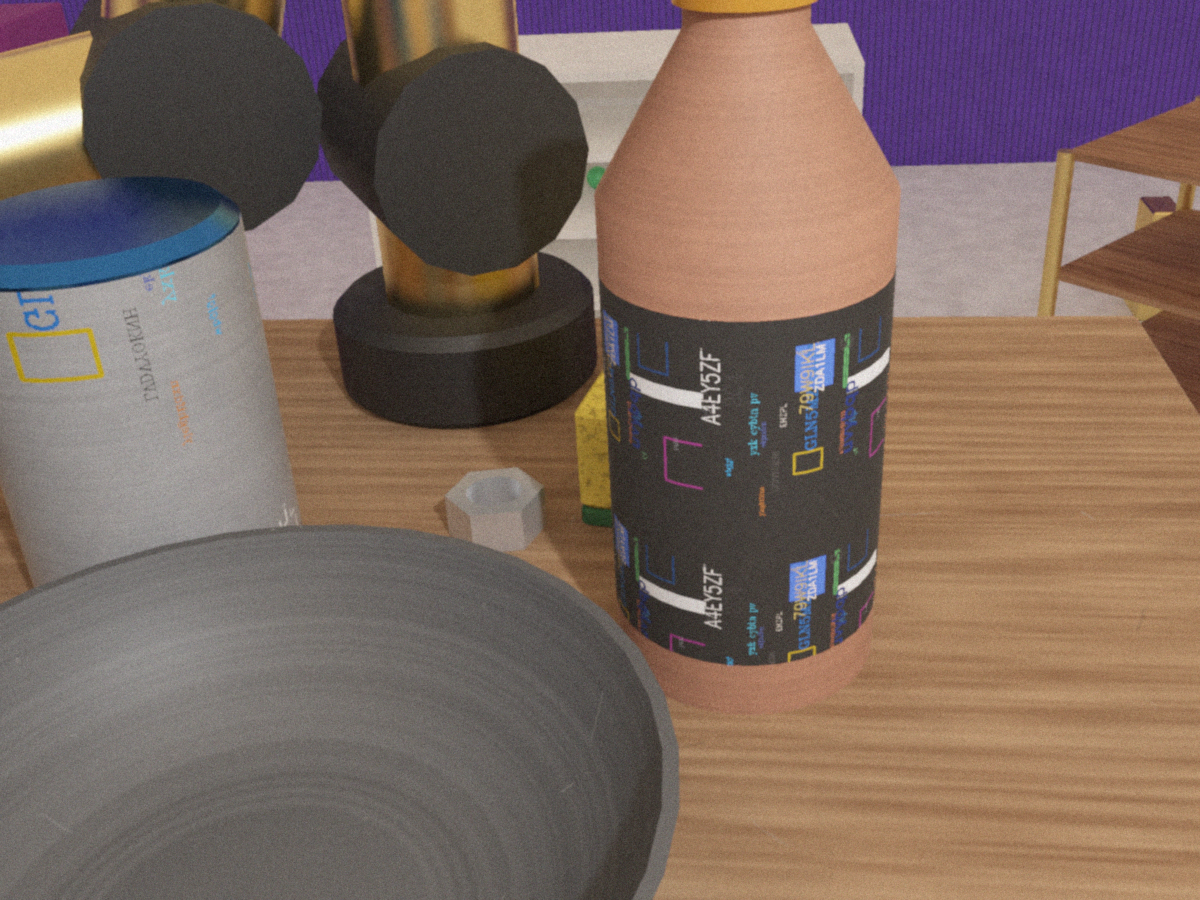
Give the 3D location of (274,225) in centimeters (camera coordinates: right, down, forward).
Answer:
(-92.8, -64.0, 360.2)

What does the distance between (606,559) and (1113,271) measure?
128.1cm

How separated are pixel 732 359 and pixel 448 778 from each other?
11.1 centimetres

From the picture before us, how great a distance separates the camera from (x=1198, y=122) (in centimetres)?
148.5

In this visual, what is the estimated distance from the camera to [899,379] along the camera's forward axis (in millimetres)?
456

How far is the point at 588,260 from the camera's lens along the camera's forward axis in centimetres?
243.0

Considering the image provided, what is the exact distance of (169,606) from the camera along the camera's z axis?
0.30 meters

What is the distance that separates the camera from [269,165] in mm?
406

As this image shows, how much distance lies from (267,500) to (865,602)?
15.8 centimetres

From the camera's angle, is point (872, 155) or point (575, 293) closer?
point (872, 155)

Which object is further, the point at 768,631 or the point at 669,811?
the point at 768,631

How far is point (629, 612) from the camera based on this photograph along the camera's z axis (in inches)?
12.27

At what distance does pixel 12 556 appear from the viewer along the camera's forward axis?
1.257ft

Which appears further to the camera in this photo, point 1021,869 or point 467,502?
point 467,502

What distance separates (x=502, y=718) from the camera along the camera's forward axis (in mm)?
280

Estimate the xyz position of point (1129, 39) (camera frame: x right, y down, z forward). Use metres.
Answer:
(1.487, -1.153, 3.549)

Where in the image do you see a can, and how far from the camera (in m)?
(133, 374), 0.297 m

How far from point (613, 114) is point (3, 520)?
2045mm
